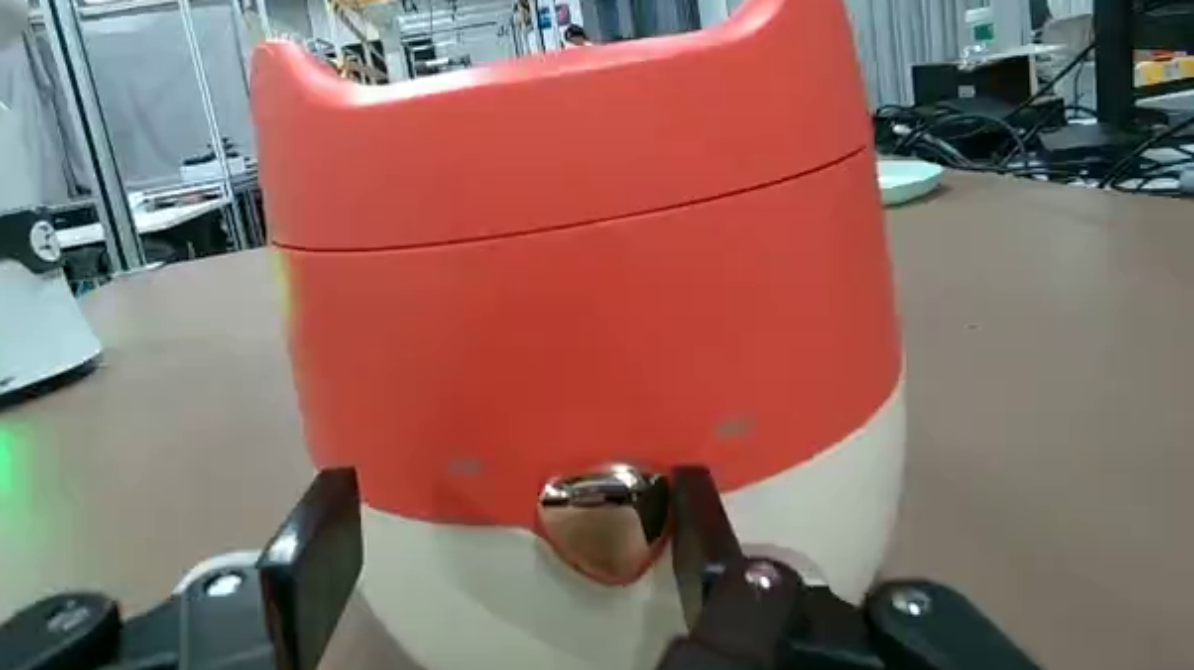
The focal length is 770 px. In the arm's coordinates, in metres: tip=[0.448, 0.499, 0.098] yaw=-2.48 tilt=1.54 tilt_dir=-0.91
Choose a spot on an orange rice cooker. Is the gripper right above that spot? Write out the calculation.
Orange rice cooker: pixel (601, 359)
Spot straight below the gripper: (519, 492)
Offset right in the picture ~ 0.021 m
Offset up in the picture ~ 0.001 m
Picture right, in the arm's axes = (cos(yaw), sin(yaw)) = (cos(-2.48), sin(-2.48)) = (-0.789, -0.614)
Picture up, in the arm's axes = (-sin(yaw), cos(yaw)) = (0.614, -0.789)
Move = offset right * picture right + offset up * picture up = 0.021 * (-0.789, -0.614) + 0.001 * (0.614, -0.789) = (-0.016, -0.014) m
Target = tip + move = (0.448, 0.499) + (-0.016, -0.014) = (0.432, 0.485) m
Distance to move = sqrt((-0.016)**2 + (-0.014)**2) = 0.021 m
Lined up (within 0.02 m)? 0.021 >= 0.02, so no
